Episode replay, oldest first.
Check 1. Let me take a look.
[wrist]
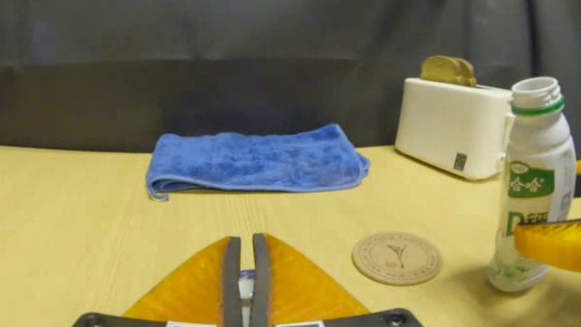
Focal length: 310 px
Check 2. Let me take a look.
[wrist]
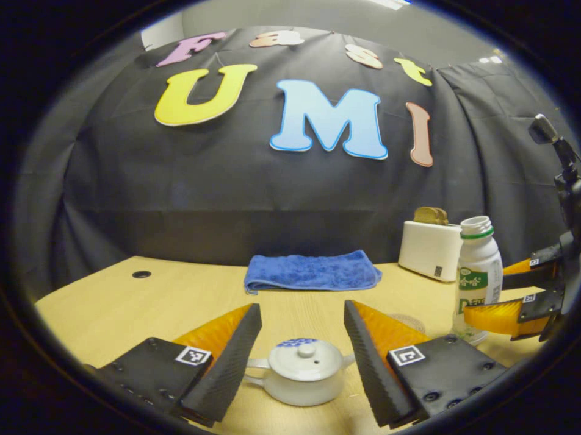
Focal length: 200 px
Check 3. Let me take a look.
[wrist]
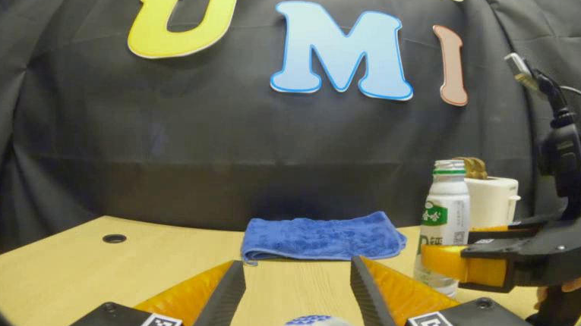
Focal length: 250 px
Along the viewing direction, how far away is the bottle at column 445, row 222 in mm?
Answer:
Approximately 202 millimetres
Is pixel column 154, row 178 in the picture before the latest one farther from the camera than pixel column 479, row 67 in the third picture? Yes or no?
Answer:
No
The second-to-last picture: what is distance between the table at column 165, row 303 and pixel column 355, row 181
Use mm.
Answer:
Approximately 632 millimetres
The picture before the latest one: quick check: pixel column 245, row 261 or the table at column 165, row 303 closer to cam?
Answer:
The table at column 165, row 303
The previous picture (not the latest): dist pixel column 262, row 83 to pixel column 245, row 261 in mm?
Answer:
Approximately 712 millimetres
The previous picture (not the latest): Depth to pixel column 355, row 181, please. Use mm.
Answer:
Approximately 574 millimetres
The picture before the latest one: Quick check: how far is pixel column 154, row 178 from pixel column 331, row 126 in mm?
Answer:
Approximately 599 millimetres
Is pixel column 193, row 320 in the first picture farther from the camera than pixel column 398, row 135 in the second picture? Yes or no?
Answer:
No
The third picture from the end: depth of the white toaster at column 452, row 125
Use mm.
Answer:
Approximately 501 millimetres
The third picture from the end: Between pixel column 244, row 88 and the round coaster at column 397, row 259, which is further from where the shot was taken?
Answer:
Pixel column 244, row 88
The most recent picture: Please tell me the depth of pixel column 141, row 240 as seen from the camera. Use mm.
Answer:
Approximately 450 millimetres
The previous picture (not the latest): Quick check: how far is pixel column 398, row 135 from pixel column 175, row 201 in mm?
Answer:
Approximately 804 millimetres
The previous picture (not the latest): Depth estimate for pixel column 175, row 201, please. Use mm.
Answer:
Approximately 514 millimetres
